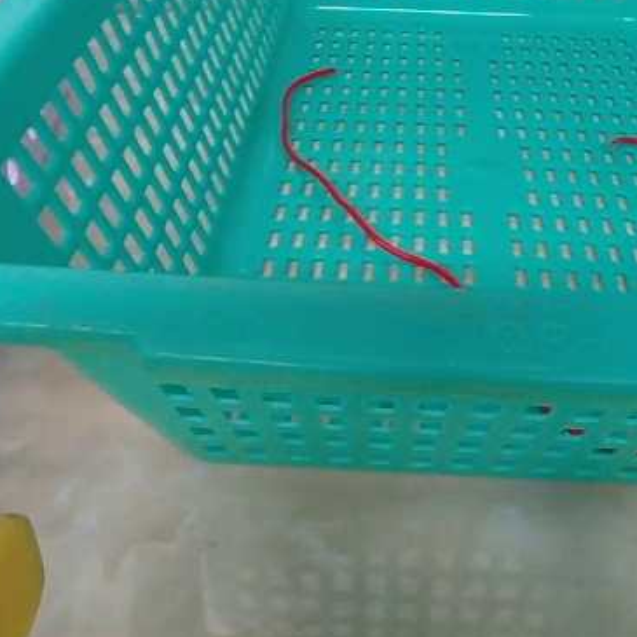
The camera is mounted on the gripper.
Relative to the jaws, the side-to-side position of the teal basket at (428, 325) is 7 millimeters right.
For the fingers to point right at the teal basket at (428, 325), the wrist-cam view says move up.
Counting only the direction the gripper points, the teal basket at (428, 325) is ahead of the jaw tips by 15 millimeters.
